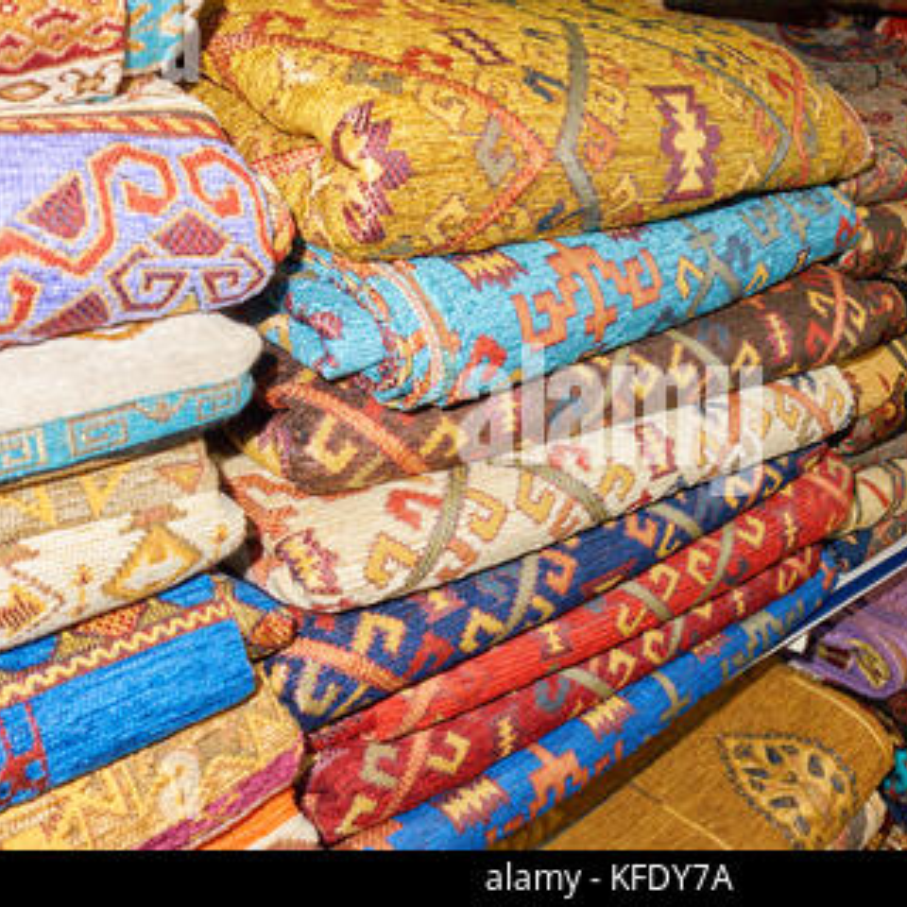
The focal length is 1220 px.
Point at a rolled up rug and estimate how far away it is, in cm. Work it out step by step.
Location: (511, 497)
Opposite edges: (250, 565), (851, 406)
Apparent size = √((851 - 250)² + (565 - 406)²) = 622 px
Real size ≈ 46.0 cm
Distance = focal length × real size / apparent size = 1220 × 46.0 / 622 = 90.2 cm
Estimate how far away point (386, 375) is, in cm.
82.1
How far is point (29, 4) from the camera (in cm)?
65.4
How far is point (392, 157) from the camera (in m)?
0.760
